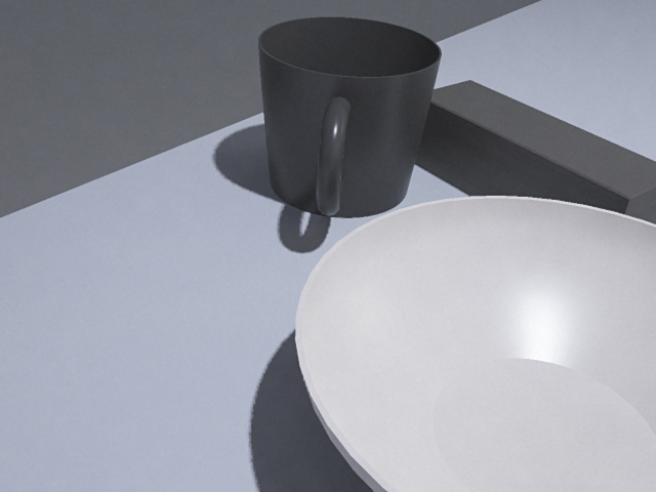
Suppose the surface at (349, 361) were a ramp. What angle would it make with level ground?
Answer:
42°.
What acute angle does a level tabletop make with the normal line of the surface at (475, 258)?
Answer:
48°.
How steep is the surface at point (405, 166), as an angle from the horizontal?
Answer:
83°.
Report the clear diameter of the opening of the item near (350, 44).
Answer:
8.3 cm.
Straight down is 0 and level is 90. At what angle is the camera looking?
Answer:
57°.
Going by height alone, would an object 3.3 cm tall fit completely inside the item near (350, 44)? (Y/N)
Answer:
Y.
